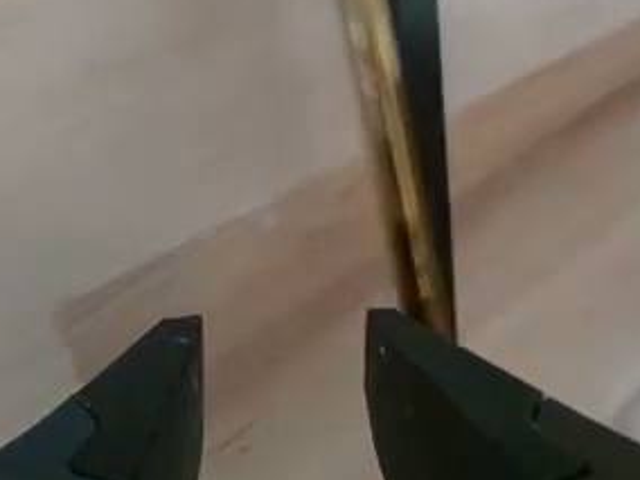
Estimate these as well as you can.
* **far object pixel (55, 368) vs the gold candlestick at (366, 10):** the gold candlestick at (366, 10)
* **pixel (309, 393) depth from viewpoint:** 13.4 centimetres
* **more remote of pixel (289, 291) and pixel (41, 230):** pixel (289, 291)
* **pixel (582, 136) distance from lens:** 17.9 centimetres
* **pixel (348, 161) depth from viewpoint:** 13.3 centimetres
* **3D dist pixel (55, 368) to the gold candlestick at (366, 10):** 8.0 centimetres
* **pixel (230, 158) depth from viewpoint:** 11.7 centimetres
